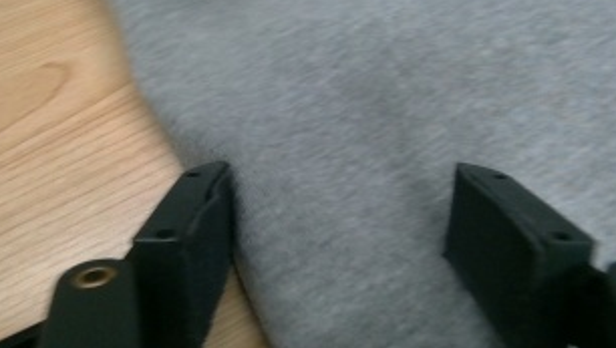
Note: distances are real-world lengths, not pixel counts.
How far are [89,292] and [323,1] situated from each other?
11.1cm

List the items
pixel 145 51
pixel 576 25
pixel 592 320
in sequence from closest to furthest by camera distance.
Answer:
1. pixel 592 320
2. pixel 145 51
3. pixel 576 25

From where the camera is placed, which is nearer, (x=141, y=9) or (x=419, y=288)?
(x=419, y=288)

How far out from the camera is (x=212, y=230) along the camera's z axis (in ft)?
0.261

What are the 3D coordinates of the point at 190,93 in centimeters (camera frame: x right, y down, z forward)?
(-3.0, -2.1, 11.1)

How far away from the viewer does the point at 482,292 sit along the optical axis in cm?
8.3

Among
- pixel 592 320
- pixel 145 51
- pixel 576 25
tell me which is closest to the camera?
pixel 592 320

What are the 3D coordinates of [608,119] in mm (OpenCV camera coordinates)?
(81, -15, 119)

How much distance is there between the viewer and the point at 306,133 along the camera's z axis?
0.108 metres

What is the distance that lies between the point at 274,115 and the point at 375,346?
0.059 meters

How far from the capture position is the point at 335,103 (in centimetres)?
11.5

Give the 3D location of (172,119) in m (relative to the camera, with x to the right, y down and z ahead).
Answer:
(-0.033, -0.013, 0.104)

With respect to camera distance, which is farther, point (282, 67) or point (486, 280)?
point (282, 67)

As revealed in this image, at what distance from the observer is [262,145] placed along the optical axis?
10.4 centimetres

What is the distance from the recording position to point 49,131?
11.9 centimetres

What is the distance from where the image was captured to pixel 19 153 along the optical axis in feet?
0.379

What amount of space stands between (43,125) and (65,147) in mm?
10

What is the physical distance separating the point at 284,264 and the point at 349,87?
2.06 inches

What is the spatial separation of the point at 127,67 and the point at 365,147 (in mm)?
70

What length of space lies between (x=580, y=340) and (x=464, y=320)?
2.2cm

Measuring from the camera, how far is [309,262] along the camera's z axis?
93 millimetres

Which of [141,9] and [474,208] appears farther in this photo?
[141,9]

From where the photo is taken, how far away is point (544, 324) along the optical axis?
0.239ft
